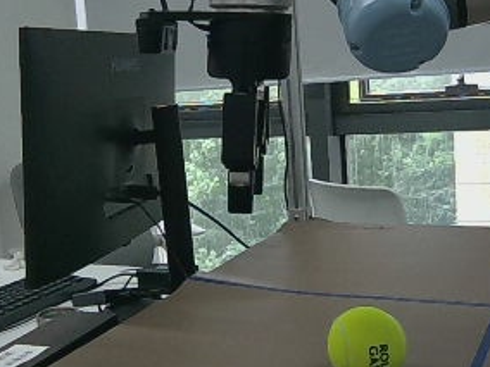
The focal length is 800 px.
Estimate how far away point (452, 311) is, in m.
0.887
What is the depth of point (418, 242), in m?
1.202
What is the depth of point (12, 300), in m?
1.333
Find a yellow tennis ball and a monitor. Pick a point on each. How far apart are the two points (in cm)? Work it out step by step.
Yellow tennis ball: at (364, 336), depth ≈ 68.9 cm
Monitor: at (104, 173), depth ≈ 112.9 cm
Offset in the image plane ≈ 32.6 cm
Depth offset = 112.9 - 68.9 = 44.0 cm
Total distance = sqrt(offset in the image plane^2 + depth offset^2) = sqrt(32.6^2 + 44.0^2) = 54.8 cm
